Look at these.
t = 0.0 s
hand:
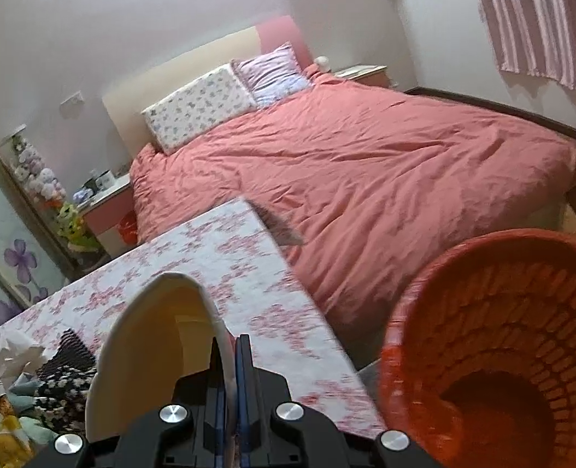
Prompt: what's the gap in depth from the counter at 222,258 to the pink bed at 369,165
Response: 63.2 centimeters

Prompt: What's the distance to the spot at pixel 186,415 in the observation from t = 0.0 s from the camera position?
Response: 7.1 centimeters

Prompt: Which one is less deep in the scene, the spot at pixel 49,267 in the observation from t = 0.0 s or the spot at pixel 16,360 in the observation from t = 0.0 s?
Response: the spot at pixel 16,360 in the observation from t = 0.0 s

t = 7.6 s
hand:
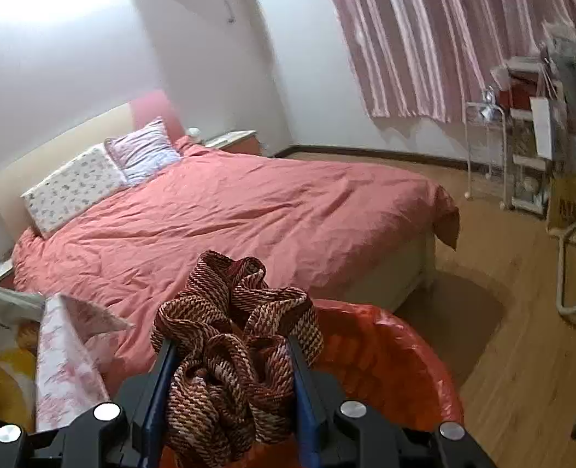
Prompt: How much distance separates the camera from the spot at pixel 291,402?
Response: 8.8 centimeters

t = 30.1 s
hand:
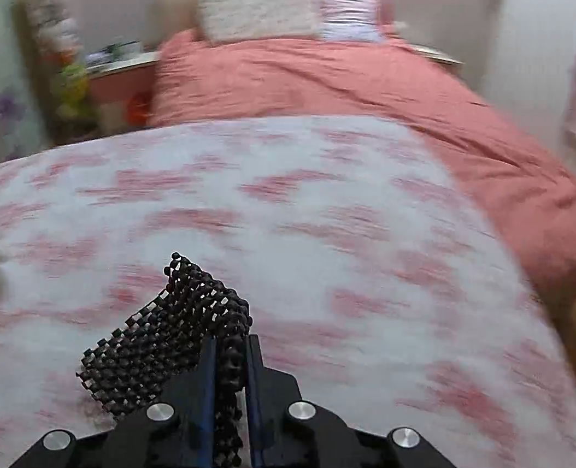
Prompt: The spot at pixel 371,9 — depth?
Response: 178.9 centimeters

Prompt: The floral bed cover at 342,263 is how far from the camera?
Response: 18.1 centimeters

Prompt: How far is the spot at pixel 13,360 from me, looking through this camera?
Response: 11.9 centimeters

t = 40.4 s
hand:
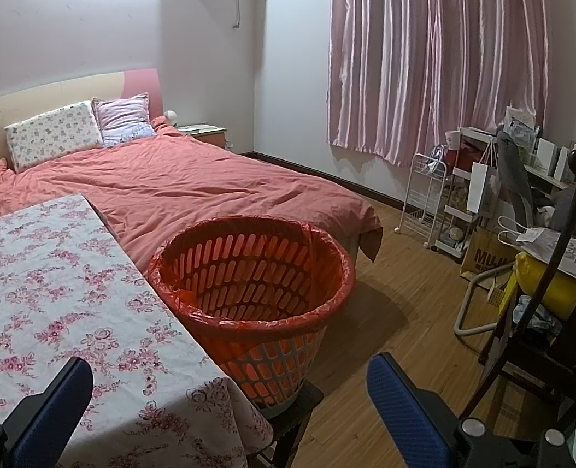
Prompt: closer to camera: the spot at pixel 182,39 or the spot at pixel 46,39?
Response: the spot at pixel 46,39

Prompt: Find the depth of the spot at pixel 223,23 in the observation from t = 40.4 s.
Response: 272.1 centimeters

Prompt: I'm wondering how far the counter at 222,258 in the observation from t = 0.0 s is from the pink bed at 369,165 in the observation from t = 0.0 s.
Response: 75.7 centimeters

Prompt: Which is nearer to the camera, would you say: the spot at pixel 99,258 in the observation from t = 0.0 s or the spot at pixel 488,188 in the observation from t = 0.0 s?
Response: the spot at pixel 488,188 in the observation from t = 0.0 s

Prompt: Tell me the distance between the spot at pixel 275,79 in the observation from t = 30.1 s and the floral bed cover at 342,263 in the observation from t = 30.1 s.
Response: 115.8 centimeters

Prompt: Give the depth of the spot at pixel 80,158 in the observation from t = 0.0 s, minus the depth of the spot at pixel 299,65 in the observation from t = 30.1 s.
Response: 66.6 centimeters

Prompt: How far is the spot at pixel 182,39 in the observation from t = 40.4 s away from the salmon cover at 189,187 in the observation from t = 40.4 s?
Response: 192.2 centimeters

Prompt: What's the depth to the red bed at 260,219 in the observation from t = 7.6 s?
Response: 108.8 centimeters

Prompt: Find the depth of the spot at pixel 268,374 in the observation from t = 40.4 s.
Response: 39.0 centimeters

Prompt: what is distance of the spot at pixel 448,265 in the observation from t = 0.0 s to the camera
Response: 29.2 centimeters

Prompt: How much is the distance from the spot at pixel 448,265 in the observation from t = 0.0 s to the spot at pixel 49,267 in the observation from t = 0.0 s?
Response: 237.0 centimeters

